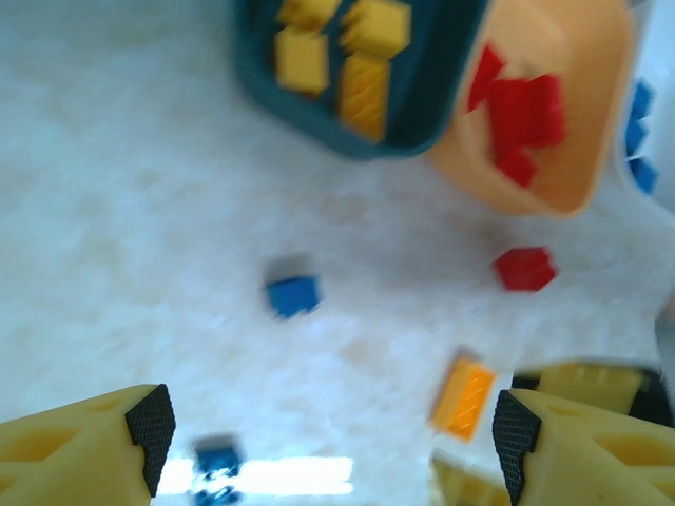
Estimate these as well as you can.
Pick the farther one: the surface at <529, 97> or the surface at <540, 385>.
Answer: surface at <529, 97>
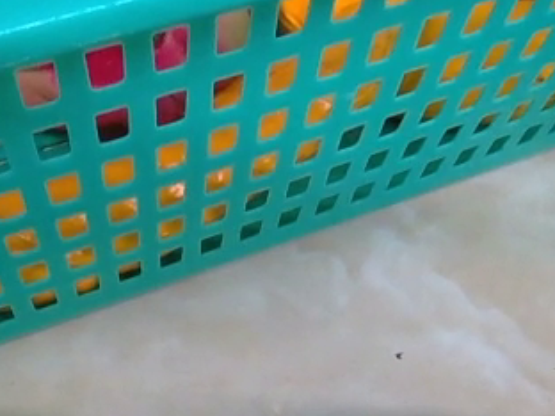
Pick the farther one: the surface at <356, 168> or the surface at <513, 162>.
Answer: surface at <513, 162>
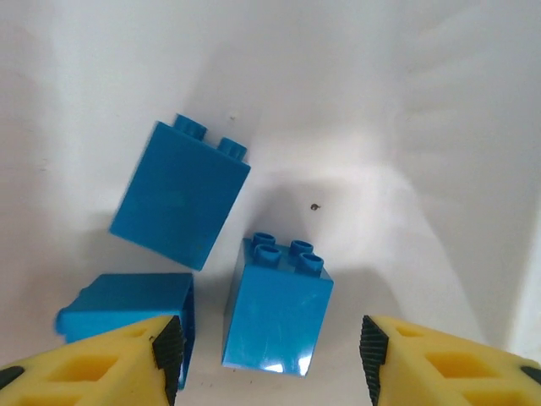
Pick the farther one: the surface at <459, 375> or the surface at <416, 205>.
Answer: surface at <416, 205>
